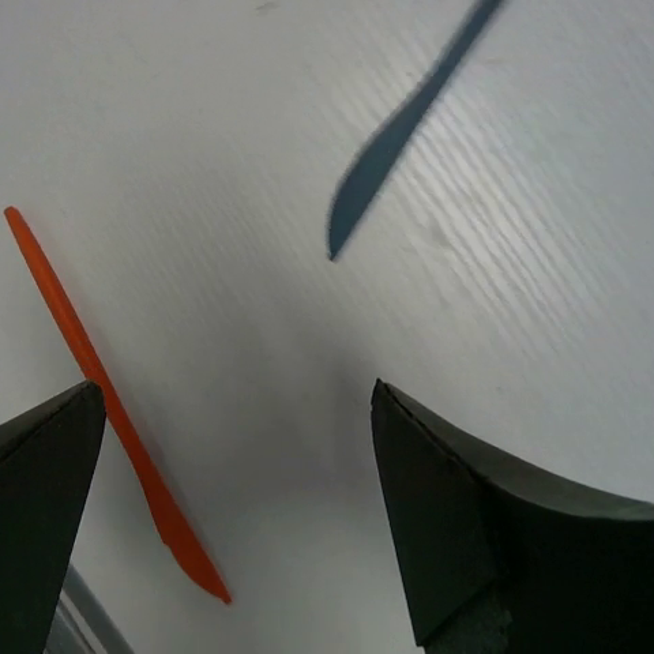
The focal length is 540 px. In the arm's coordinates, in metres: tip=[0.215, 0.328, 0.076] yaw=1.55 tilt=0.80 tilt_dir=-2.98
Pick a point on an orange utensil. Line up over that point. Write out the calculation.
Orange utensil: pixel (172, 525)
Where the gripper would land: (271, 361)
Offset right in the image: about -0.042 m
Offset up in the image: about -0.073 m
Image right, in the arm's axes = (cos(yaw), sin(yaw)) = (cos(1.55), sin(1.55)) = (0.021, 1.000)
Image up, in the arm's axes = (-sin(yaw), cos(yaw)) = (-1.000, 0.021)
Move = offset right * image right + offset up * image up = -0.042 * (0.021, 1.000) + (-0.073) * (-1.000, 0.021) = (0.072, -0.044) m
New position = tip + move = (0.215, 0.328) + (0.072, -0.044) = (0.287, 0.284) m
Distance to move = sqrt(0.072^2 + (-0.044)^2) = 0.084 m
Already lined up (within 0.02 m)? 0.084 >= 0.02, so no
